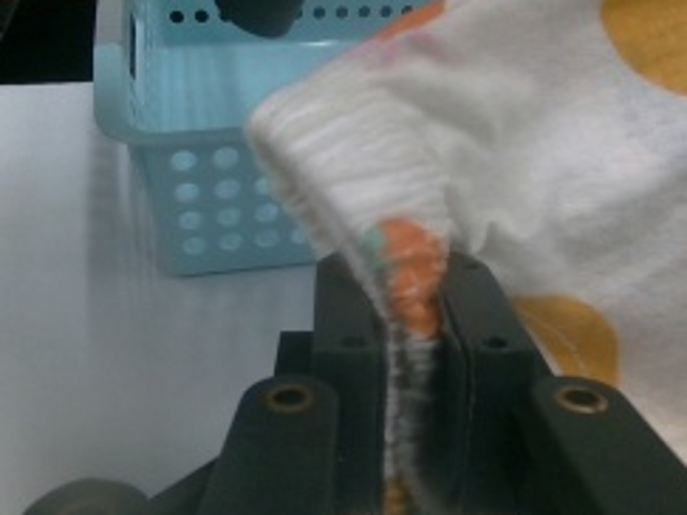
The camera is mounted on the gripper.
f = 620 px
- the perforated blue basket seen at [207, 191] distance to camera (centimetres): 23.1
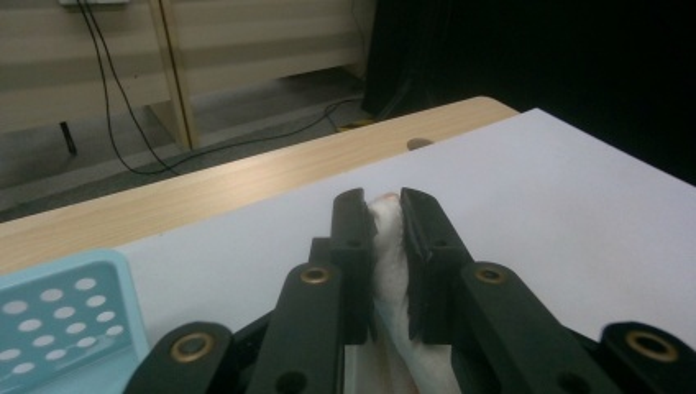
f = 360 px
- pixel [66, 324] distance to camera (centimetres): 20.0
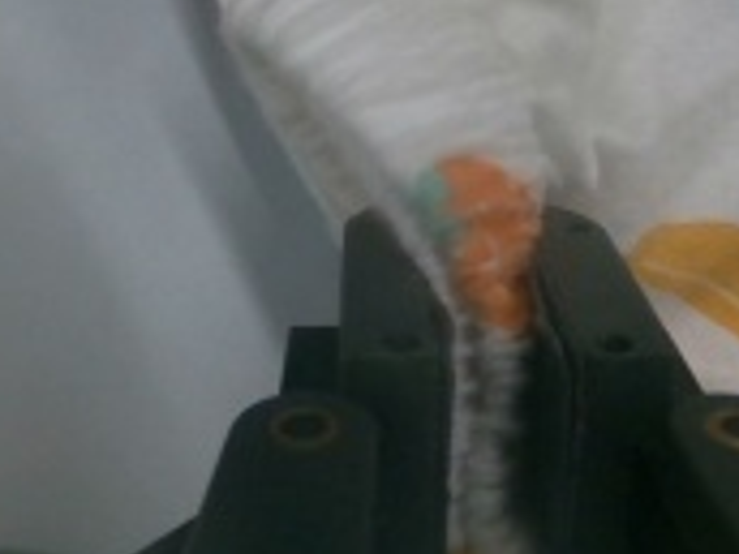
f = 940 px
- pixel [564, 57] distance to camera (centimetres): 9.2
